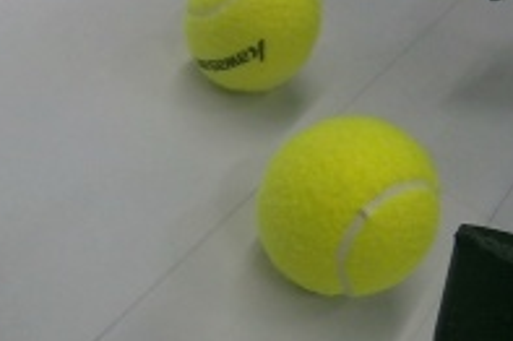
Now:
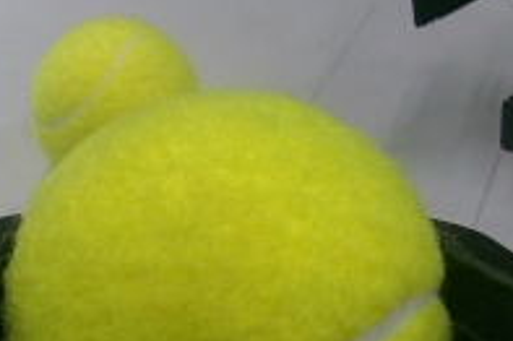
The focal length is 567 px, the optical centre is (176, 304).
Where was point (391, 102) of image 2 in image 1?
[464, 66]
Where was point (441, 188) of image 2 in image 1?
[497, 133]
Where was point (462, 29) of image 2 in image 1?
out of view
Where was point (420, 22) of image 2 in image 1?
out of view
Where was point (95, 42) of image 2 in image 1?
out of view
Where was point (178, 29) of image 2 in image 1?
out of view
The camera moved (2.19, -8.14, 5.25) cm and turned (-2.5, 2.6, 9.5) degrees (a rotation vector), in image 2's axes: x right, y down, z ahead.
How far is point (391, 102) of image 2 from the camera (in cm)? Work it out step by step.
In image 1: (464, 66)
Lens distortion: small
With the camera's turn undone = (464, 66) rotated by (2.5, -2.6, -9.5) degrees = (393, -1)
Parallax in y = -1 - 102 = -103 px
Pixels from centre = -1 - 304 = -305 px
Depth = (focal length * move down - pixels from centre * move ahead) / parallax = (567 * (-8.14) - (-305) * 5.25) / (-103) = (-4615.38 - (-1601.25)) / (-103) = -3014.13 / (-103) = 29.3 cm
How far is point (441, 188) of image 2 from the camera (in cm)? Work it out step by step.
In image 1: (497, 133)
Lens distortion: small
With the camera's turn undone = (497, 133) rotated by (2.5, -2.6, -9.5) degrees = (435, 62)
Parallax in y = 62 - 188 = -126 px
Pixels from centre = 62 - 304 = -242 px
Depth = (focal length * move down - pixels from centre * move ahead) / parallax = (567 * (-8.14) - (-242) * 5.25) / (-126) = (-4615.38 - (-1270.5)) / (-126) = -3344.88 / (-126) = 26.5 cm
